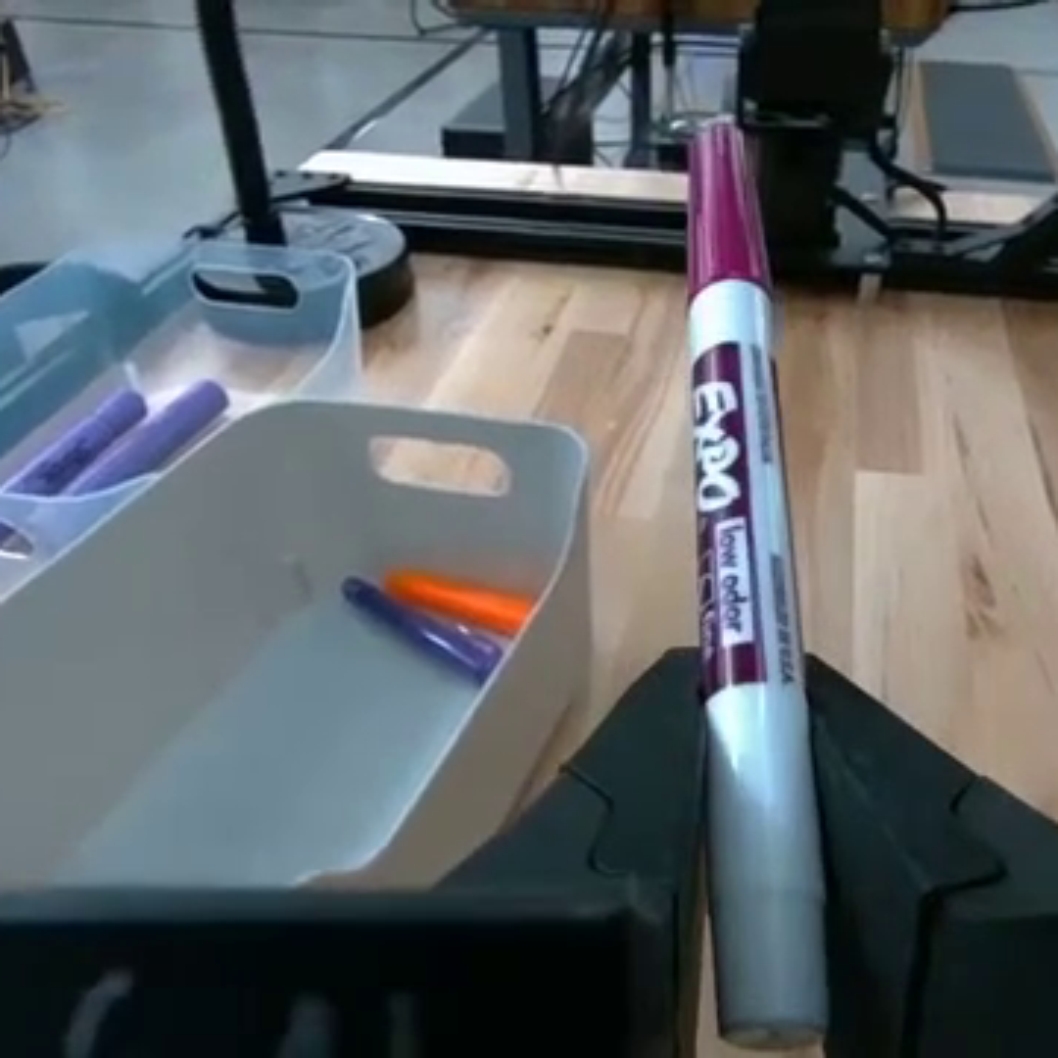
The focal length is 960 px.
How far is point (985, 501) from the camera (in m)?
0.440
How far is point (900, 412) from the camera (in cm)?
50.0
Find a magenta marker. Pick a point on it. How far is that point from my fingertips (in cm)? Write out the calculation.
Where the fingertips would meet: pixel (757, 703), depth ≈ 11.0 cm
Magenta marker: pixel (733, 530), depth ≈ 10.2 cm
Ahead = object depth - fingertip depth = 10.2 - 11.0 = -0.8 cm
Right of the fingertips ≈ -0.3 cm
Down from the fingertips ≈ -2.0 cm
Straight-line distance = √(ahead² + right² + down²) = √((-0.8)² + (-0.3)² + (-2.0)²) = 2.2 cm
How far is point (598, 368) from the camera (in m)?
0.532
